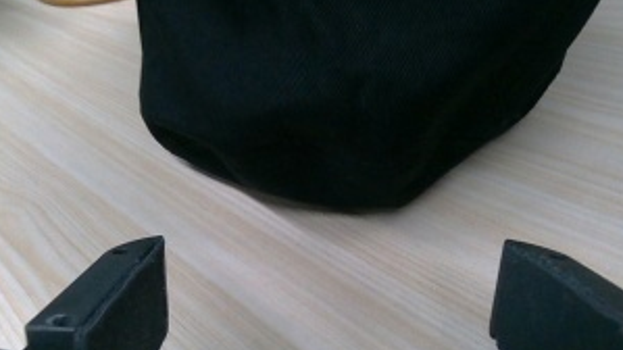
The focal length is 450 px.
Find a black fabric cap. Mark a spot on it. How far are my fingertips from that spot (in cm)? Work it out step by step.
Where the fingertips would meet: at (320, 263), depth ≈ 11.2 cm
Black fabric cap: at (365, 82), depth ≈ 13.0 cm
Ahead = object depth - fingertip depth = 13.0 - 11.2 = 1.8 cm
Right of the fingertips ≈ 1.5 cm
Down from the fingertips ≈ -5.1 cm
Distance = √(ahead² + right² + down²) = √(1.8² + 1.5² + (-5.1)²) = 5.6 cm
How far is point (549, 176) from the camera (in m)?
0.168
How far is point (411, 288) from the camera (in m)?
0.147
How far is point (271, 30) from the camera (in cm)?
13.7
